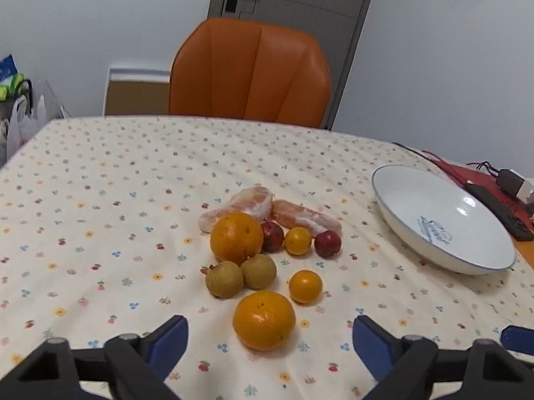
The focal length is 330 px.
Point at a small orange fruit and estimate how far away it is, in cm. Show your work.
Pixel: (265, 317)
Edges: (237, 334), (292, 306)
Size in the image = sqrt((292 - 237)**2 + (334 - 306)**2) = 62 px
Real size ~ 4.0 cm
Distance = focal length * real size / size in the image = 330 * 4.0 / 62 = 21.3 cm
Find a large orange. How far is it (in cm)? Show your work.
Pixel: (237, 235)
Edges: (212, 231), (262, 244)
Size in the image = sqrt((262 - 212)**2 + (244 - 231)**2) = 52 px
Real size ~ 4.1 cm
Distance = focal length * real size / size in the image = 330 * 4.1 / 52 = 26.0 cm
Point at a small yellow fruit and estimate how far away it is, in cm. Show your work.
Pixel: (297, 241)
Edges: (297, 226), (297, 255)
Size in the image = 255 - 226 = 29 px
Real size ~ 2.5 cm
Distance = focal length * real size / size in the image = 330 * 2.5 / 29 = 28.4 cm
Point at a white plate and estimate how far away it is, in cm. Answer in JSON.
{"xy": [430, 213], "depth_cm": 41.1}
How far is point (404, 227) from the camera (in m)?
0.309
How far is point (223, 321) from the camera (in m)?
0.225
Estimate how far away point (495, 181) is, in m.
0.631
